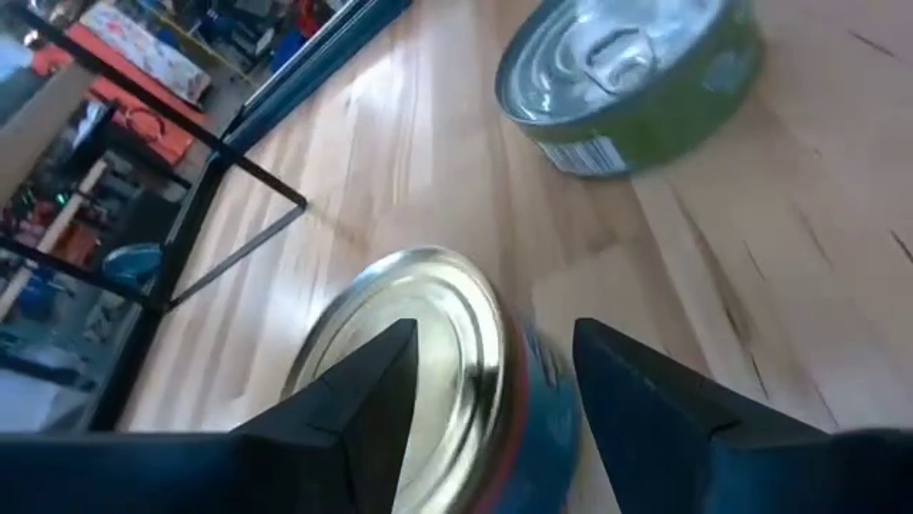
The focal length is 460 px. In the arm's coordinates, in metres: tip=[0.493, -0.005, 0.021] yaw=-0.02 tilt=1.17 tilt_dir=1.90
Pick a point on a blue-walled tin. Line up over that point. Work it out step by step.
Blue-walled tin: at (428, 374)
Where the gripper would land: (502, 341)
Error right in the picture: about -0.017 m
Error up in the picture: about -0.005 m
Picture right, in the arm's axes = (cos(yaw), sin(yaw)) = (cos(-0.02), sin(-0.02)) = (1.000, -0.020)
Picture up, in the arm's axes = (-sin(yaw), cos(yaw)) = (0.020, 1.000)
Move = error right * picture right + error up * picture up = -0.017 * (1.000, -0.020) + (-0.005) * (0.020, 1.000) = (-0.017, -0.005) m
New position = tip + move = (0.493, -0.005) + (-0.017, -0.005) = (0.476, -0.010) m
Distance to move = sqrt((-0.017)^2 + (-0.005)^2) = 0.018 m
Lined up already (within 0.02 m)? 0.018 < 0.02, so yes
